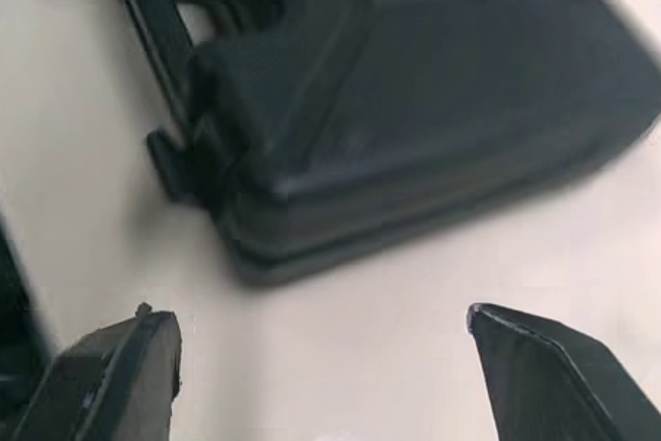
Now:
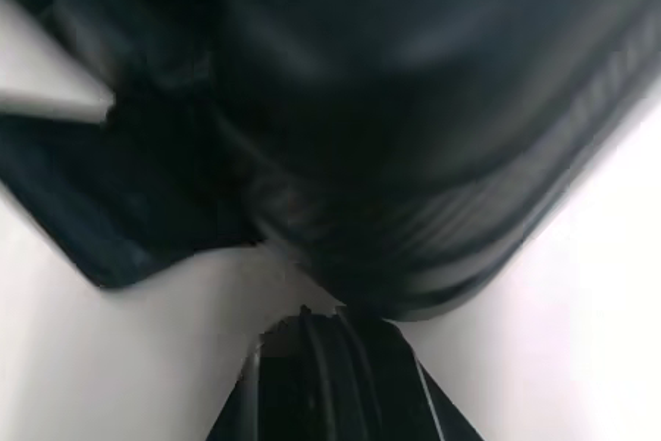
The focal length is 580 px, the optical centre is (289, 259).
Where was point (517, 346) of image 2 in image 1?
[369, 327]
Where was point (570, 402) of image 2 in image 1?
[394, 350]
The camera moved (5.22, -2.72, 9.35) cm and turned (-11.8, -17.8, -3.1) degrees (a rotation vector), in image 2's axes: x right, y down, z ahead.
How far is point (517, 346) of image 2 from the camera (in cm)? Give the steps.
Same point in image 1: (369, 327)
Lens distortion: small
With the camera's turn undone = (369, 327) rotated by (11.8, 17.8, 3.1) degrees = (566, 217)
Shift in y = 217 − 346 = -129 px
Pixels from centre = 217 − 259 = -42 px
Depth = (focal length × move down − pixels from centre × move ahead) / shift = (580 × (-2.72) − (-42) × 9.35) / (-129) = (-1577.6 − (-392.7)) / (-129) = -1184.9 / (-129) = 9.2 cm
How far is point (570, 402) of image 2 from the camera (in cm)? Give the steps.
Same point in image 1: (394, 350)
Lens distortion: small
With the camera's turn undone = (394, 350) rotated by (11.8, 17.8, 3.1) degrees = (593, 244)
Shift in y = 244 − 402 = -158 px
Pixels from centre = 244 − 259 = -15 px
Depth = (focal length × move down − pixels from centre × move ahead) / shift = (580 × (-2.72) − (-15) × 9.35) / (-158) = (-1577.6 − (-140.25)) / (-158) = -1437.35 / (-158) = 9.1 cm
